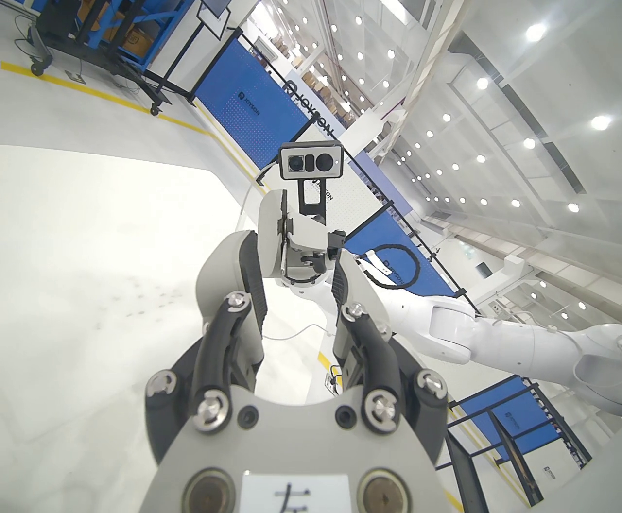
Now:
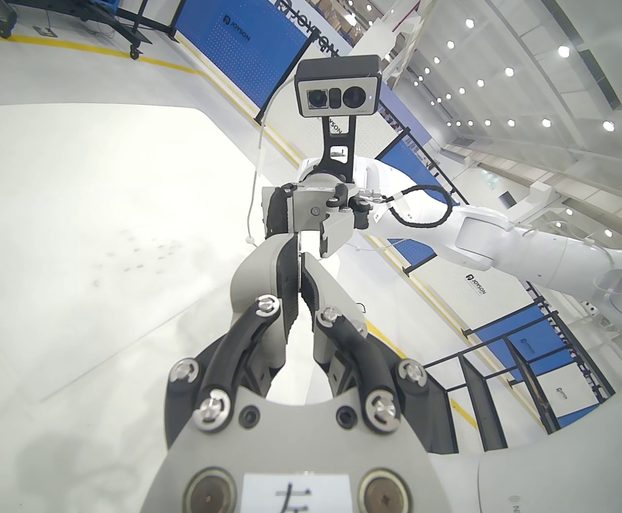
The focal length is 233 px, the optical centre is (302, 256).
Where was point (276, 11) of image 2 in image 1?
[283, 93]
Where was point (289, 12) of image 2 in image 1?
[294, 95]
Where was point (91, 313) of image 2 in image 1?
[90, 355]
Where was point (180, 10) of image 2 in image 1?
[201, 81]
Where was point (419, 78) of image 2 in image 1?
[402, 159]
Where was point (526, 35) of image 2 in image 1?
[496, 129]
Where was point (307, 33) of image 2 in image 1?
[308, 114]
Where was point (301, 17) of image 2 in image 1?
[303, 100]
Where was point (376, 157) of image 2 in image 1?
[363, 223]
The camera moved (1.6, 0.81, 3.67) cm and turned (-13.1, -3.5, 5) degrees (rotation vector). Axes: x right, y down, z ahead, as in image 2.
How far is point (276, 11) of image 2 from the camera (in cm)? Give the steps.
Same point in image 1: (283, 93)
Lens distortion: too large to triangulate
Estimated depth ≈ 228.8 cm
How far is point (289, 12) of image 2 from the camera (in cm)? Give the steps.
Same point in image 1: (294, 95)
Lens distortion: too large to triangulate
Estimated depth ≈ 227.1 cm
